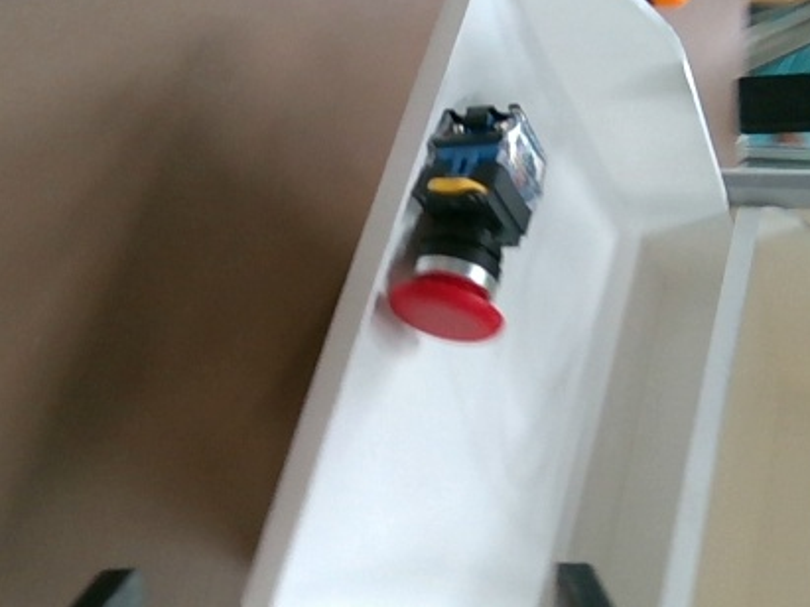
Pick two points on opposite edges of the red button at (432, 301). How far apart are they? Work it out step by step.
True size ~ 3.6 cm
Endpoints: (392, 288), (501, 324)
Size in the image = sqrt((501 - 392)**2 + (324 - 288)**2) = 115 px
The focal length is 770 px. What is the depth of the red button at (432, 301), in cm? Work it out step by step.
Distance from the camera = focal length * true size / size in the image = 770 * 3.6 / 115 = 24.1 cm
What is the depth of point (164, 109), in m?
0.342
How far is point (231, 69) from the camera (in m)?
0.373
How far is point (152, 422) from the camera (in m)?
0.360
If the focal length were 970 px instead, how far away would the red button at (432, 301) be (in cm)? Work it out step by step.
Distance from the camera = focal length * true size / size in the image = 970 * 3.6 / 115 = 30.4 cm
